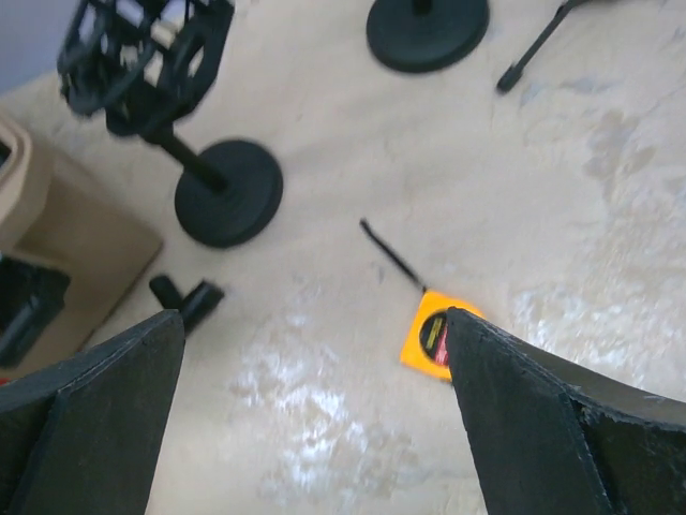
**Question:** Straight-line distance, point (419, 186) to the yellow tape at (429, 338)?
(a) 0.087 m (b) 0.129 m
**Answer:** (b)

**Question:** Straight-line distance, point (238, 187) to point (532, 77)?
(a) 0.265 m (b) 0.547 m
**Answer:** (a)

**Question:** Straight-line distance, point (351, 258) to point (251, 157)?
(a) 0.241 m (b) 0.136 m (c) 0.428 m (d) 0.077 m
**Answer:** (b)

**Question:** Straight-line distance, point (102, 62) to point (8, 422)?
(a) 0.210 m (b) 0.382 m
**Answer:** (a)

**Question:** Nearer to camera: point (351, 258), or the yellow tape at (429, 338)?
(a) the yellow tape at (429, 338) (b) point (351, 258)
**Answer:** (a)

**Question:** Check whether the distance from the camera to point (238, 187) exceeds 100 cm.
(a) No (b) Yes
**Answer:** (a)

